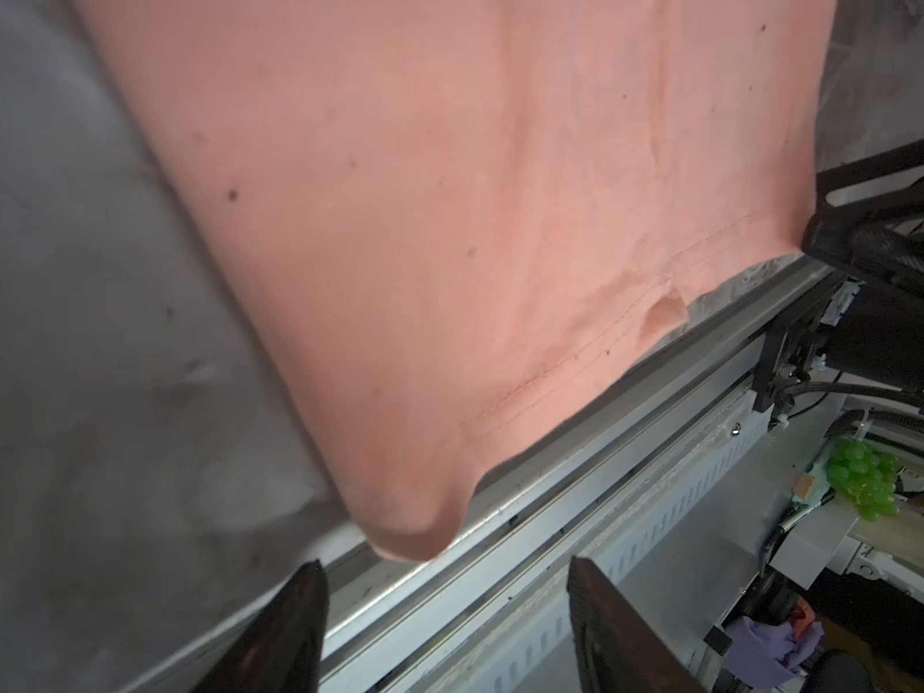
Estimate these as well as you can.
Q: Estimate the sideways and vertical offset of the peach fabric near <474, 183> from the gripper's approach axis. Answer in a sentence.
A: To line the gripper up with the peach fabric near <474, 183> in its own frame, it should move 0.6 centimeters to the right and 8.2 centimeters up.
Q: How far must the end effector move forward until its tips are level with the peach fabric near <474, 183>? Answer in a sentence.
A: In the gripper's forward direction, the gap from the tips to the peach fabric near <474, 183> measures 2.8 centimeters.
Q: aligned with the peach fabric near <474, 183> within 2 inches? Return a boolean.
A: False
